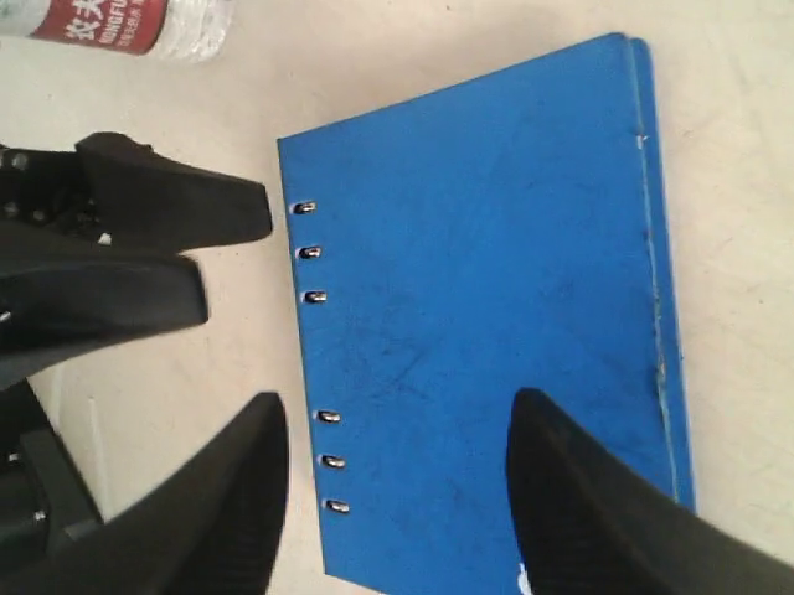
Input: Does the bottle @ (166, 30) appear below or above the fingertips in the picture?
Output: In the picture, the bottle @ (166, 30) is above the fingertips.
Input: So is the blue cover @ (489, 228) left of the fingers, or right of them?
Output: Should be right.
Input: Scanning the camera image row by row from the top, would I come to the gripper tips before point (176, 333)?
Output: No.
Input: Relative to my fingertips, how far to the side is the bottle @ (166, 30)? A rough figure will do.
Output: Estimate: 11cm left.
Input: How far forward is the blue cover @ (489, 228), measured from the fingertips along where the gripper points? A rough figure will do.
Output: That'd be 9cm.
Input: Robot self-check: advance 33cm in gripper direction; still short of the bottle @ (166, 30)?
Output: no
